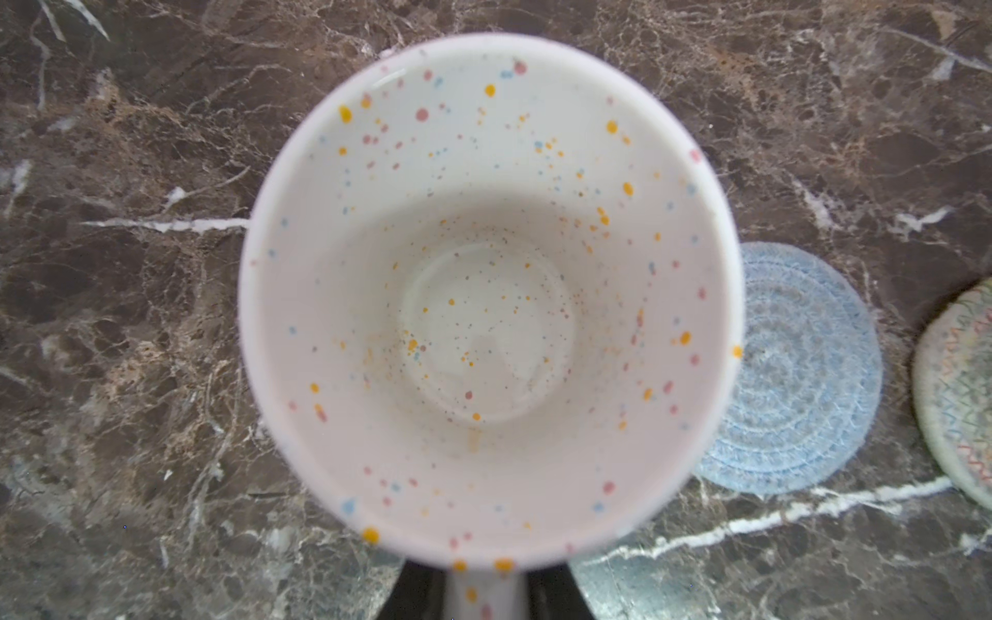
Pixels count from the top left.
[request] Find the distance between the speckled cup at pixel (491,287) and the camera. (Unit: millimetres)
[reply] 141 millimetres
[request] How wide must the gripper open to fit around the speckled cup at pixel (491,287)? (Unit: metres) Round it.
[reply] 0.09 metres
